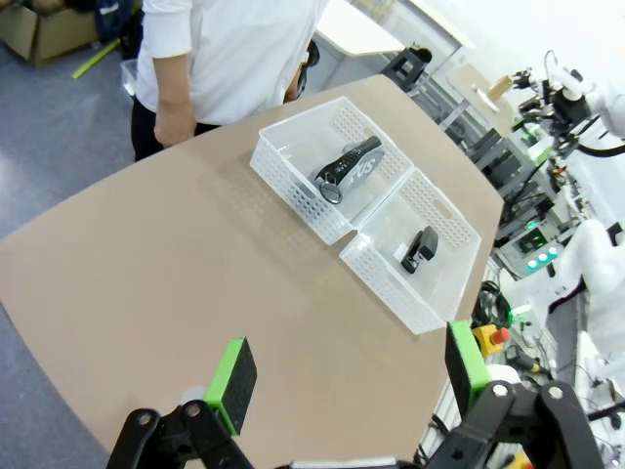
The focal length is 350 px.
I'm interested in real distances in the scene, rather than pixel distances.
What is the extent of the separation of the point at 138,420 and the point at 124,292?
33.9 cm

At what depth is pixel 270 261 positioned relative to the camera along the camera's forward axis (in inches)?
19.92

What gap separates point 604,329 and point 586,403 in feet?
8.123

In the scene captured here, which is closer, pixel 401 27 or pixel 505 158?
pixel 505 158

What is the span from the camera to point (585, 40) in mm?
2277

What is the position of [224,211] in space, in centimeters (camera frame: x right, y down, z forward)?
(-13.2, -4.3, 50.8)

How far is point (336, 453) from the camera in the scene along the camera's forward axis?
402 millimetres

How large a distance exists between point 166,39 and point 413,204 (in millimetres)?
581

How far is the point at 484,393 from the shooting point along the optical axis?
0.085m

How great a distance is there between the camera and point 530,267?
8.317 ft

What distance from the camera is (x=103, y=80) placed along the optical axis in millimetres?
1620

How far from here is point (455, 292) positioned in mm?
591

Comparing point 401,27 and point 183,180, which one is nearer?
point 183,180

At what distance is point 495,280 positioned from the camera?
1.040 meters

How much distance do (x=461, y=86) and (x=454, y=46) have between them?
1637 mm

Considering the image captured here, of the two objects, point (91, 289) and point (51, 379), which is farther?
point (91, 289)

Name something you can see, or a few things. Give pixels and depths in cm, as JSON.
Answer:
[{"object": "pouch", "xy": [350, 165], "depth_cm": 56.7}]

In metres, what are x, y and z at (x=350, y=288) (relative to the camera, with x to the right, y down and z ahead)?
(0.057, 0.076, 0.554)
